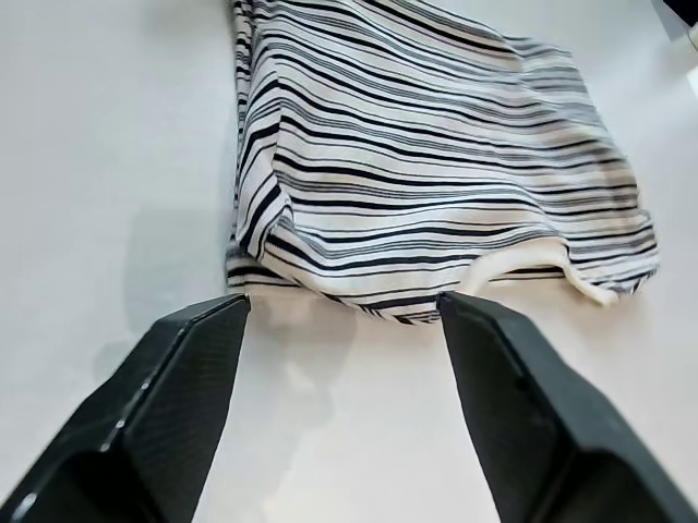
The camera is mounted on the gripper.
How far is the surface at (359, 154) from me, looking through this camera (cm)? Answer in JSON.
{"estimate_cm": 18.8}
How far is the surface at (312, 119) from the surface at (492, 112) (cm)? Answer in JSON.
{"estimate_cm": 15.5}
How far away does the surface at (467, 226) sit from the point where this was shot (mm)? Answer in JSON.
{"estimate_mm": 203}
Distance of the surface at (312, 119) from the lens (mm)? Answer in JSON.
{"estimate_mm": 181}
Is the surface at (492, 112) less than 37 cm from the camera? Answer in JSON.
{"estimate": true}
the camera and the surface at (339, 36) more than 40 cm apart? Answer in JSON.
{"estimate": false}
